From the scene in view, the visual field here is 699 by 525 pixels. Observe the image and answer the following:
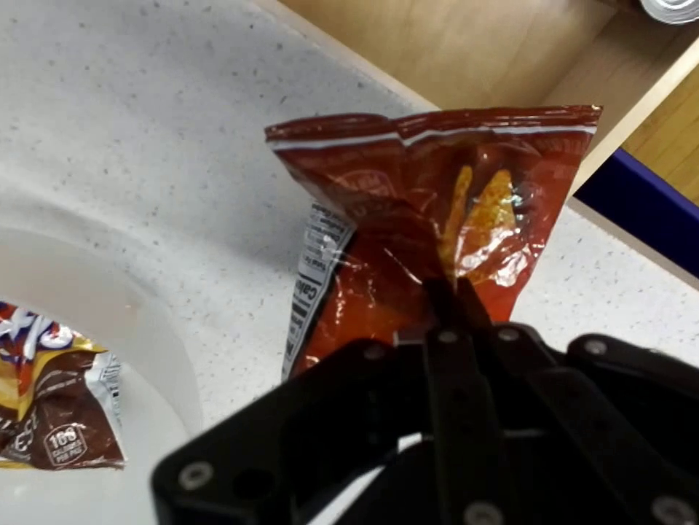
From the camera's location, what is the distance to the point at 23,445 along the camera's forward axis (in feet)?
0.869

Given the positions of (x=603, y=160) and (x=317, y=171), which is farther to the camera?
(x=603, y=160)

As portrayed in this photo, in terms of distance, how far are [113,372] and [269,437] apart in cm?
25.3

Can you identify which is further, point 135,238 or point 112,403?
point 112,403

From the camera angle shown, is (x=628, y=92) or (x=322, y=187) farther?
(x=628, y=92)

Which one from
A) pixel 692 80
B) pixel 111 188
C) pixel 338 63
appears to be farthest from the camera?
pixel 692 80

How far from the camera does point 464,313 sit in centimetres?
14.3

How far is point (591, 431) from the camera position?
0.280 feet

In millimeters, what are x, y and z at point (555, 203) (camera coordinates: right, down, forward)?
(66, -19, 169)

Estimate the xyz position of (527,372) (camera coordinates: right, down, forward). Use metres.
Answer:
(0.036, 0.022, 0.108)

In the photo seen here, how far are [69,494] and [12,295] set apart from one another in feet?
0.556

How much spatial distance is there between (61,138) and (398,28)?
0.232m

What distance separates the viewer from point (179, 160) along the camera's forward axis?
250mm

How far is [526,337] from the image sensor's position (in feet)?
0.408

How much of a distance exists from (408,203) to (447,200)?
0.040 ft

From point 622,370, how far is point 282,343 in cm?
23.0

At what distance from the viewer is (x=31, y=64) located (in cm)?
22.2

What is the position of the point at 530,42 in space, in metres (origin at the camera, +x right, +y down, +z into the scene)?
(0.128, -0.156, 0.375)

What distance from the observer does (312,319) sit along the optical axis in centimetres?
17.5

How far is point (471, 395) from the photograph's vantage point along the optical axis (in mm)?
95

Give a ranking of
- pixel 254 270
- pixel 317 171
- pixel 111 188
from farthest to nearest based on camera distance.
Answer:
pixel 254 270, pixel 111 188, pixel 317 171

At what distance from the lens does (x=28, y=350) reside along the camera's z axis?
0.253 metres

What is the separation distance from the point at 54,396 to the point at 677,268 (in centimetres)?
36.1
